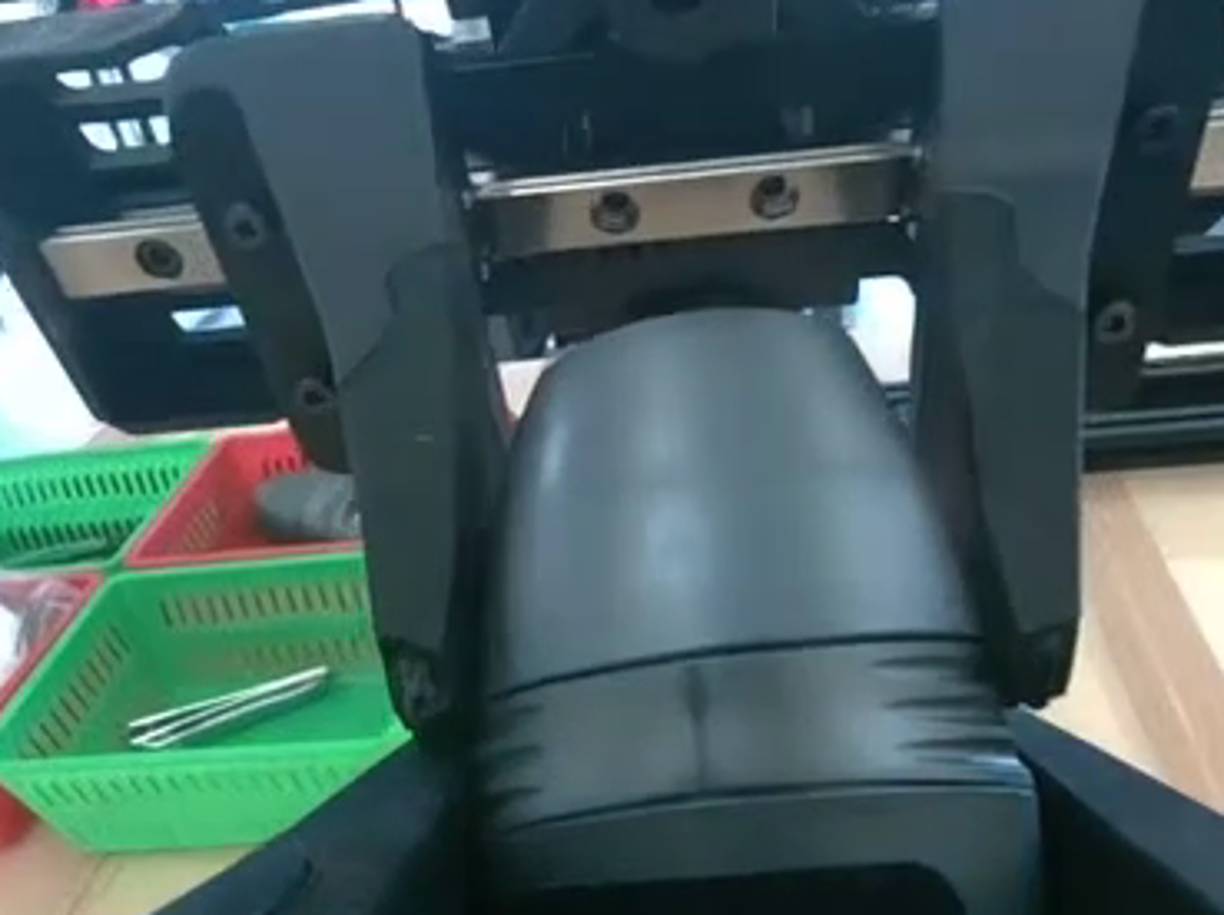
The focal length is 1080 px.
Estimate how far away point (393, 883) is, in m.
0.068
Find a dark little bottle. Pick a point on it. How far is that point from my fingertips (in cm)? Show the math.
Where the fingertips would meet: pixel (753, 738), depth ~ 11.0 cm
Dark little bottle: pixel (714, 661), depth ~ 7.3 cm
Ahead = object depth - fingertip depth = 7.3 - 11.0 = -3.7 cm
Right of the fingertips ~ -0.6 cm
Down from the fingertips ~ -1.2 cm
Straight-line distance = sqrt(ahead**2 + right**2 + down**2) = sqrt((-3.7)**2 + (-0.6)**2 + (-1.2)**2) = 3.9 cm
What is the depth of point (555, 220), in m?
0.136
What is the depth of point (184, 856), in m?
0.384
